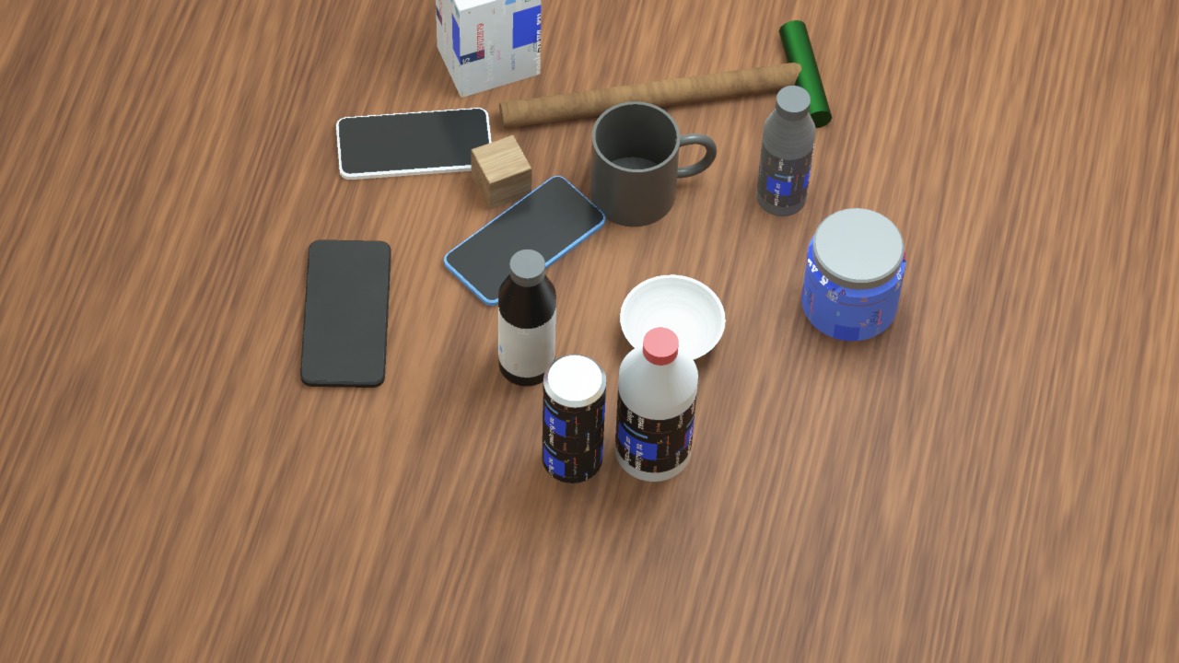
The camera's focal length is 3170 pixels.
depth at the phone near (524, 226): 2.90 meters
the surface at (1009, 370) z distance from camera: 2.84 meters
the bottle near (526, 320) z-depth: 2.73 meters
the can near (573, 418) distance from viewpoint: 2.67 meters
